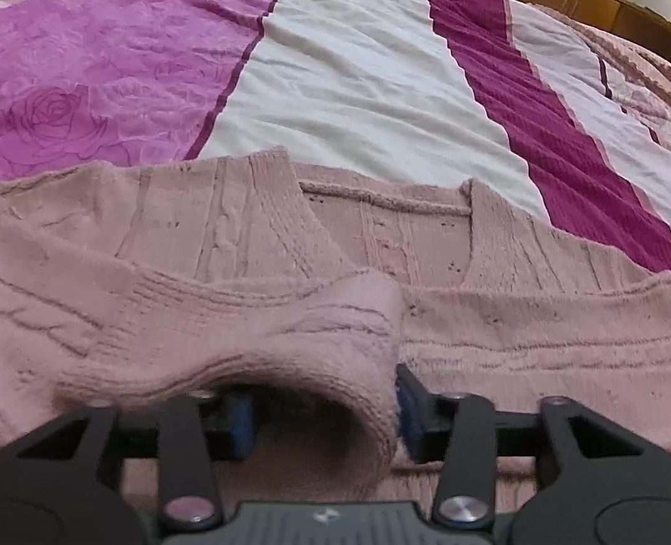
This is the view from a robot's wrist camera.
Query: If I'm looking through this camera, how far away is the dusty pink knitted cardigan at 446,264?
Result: 11.4 inches
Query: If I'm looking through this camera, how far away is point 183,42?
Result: 19.0 inches
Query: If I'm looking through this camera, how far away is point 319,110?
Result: 16.0 inches
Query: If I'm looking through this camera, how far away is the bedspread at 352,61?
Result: 20.5 inches
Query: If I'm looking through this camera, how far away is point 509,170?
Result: 16.2 inches
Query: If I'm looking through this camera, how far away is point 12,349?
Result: 6.3 inches
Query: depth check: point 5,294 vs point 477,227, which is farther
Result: point 477,227
